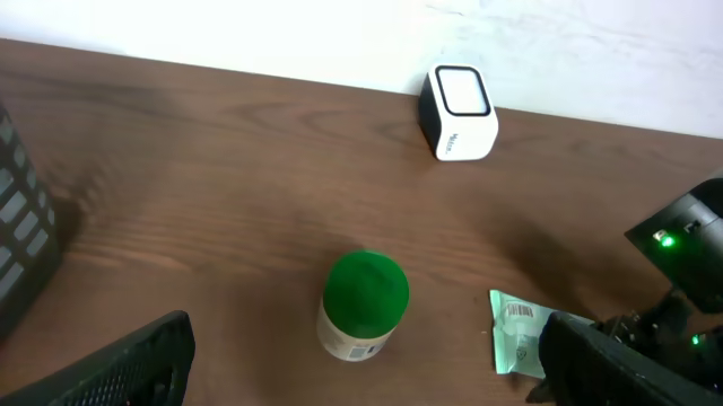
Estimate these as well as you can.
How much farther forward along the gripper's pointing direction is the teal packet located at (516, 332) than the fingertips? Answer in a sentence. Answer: Projected onto the approach axis, the distance from the fingertips to the teal packet located at (516, 332) comes to 18.4 centimeters.
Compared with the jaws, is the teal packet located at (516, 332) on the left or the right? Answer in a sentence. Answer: Aligning the TCP with the teal packet located at (516, 332) requires a shift to the right.
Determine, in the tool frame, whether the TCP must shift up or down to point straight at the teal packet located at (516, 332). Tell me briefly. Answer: The gripper should go down.
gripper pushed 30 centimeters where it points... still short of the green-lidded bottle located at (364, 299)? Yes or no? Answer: No
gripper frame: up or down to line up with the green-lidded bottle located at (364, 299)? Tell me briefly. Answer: You'd move down.
